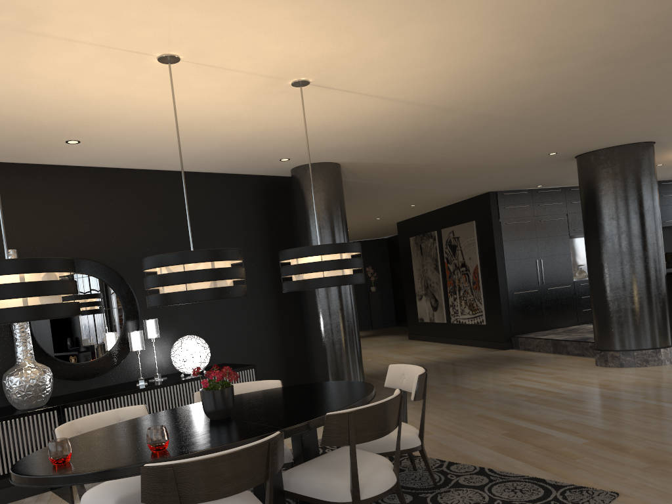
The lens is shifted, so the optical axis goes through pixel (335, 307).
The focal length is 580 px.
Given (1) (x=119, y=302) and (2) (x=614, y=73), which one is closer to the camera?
(2) (x=614, y=73)

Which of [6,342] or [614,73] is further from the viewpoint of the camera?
[6,342]

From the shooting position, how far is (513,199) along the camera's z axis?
32.9 ft

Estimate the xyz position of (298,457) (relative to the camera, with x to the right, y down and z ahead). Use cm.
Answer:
(-23, 92, 356)

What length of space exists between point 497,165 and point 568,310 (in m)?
4.08

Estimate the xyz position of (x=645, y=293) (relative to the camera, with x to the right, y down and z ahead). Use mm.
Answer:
(3790, -170, 7096)

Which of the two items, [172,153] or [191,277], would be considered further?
[172,153]

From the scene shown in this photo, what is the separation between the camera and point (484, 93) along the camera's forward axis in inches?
172

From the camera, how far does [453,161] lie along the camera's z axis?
6.90 meters

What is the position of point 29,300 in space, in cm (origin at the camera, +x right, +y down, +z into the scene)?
(-129, -3, 243)

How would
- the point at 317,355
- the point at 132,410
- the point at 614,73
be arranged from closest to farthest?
1. the point at 132,410
2. the point at 614,73
3. the point at 317,355

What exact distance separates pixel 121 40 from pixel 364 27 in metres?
1.22

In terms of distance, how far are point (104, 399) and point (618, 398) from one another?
15.6ft

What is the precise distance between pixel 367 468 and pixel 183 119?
2764 millimetres

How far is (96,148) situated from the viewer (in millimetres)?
4655

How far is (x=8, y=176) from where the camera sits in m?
4.74

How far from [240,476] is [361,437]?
2.45ft

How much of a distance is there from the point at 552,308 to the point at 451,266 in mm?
2045

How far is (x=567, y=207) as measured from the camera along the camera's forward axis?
34.1 feet

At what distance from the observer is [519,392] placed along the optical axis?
654cm

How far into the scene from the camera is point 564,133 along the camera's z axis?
606 centimetres

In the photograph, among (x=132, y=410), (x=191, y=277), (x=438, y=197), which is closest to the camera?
(x=191, y=277)

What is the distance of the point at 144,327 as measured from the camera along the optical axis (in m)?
5.43
